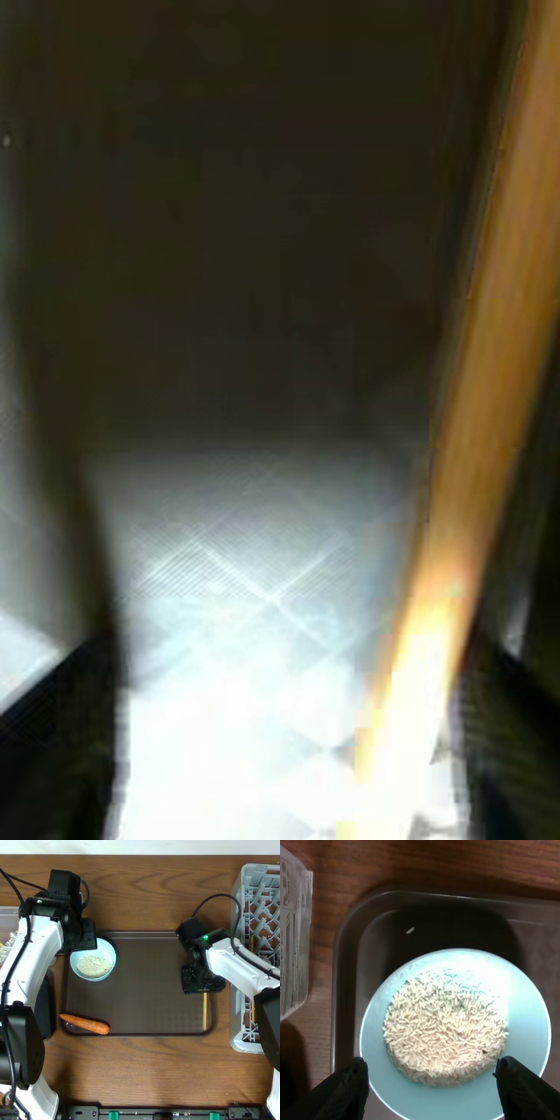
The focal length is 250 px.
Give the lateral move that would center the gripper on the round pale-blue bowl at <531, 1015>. Right: 7.0cm.
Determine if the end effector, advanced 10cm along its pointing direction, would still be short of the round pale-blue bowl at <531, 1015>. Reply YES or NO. NO.
